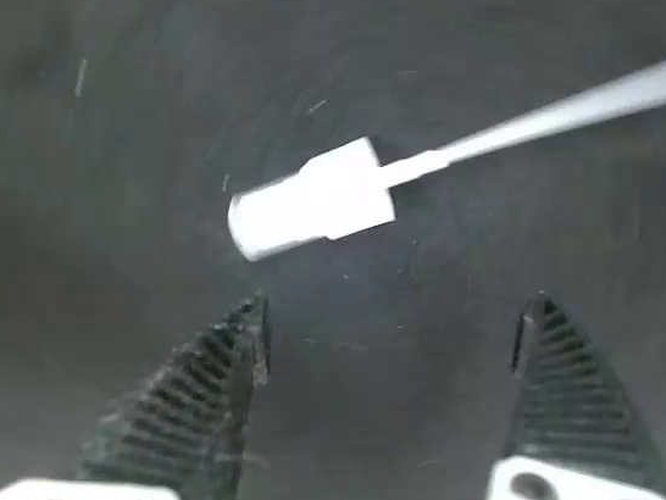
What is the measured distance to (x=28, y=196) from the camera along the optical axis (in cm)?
15.8

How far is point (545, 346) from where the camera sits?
0.339ft

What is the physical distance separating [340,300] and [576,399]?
0.10 metres

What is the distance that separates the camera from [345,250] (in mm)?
174

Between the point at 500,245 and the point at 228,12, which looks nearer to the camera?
the point at 228,12

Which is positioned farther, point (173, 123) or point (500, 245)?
point (500, 245)

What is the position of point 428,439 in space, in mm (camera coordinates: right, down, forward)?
(36, 72, 213)

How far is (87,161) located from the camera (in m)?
0.15

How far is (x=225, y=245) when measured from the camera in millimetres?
170

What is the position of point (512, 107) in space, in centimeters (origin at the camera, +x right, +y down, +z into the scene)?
(5.1, -4.0, 15.6)

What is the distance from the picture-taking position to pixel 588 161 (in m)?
0.17

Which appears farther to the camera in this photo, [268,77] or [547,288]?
[547,288]

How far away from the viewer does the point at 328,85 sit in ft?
0.49

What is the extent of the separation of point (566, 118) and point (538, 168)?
16 mm

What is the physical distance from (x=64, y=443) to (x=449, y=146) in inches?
6.64

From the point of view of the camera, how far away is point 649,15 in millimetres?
147

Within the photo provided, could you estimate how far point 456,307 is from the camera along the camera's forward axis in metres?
0.19

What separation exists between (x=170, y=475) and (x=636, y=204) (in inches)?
6.11

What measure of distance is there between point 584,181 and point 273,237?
0.10 metres

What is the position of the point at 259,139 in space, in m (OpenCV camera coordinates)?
(-0.021, -0.031, 0.155)

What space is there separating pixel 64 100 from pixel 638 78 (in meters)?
0.16
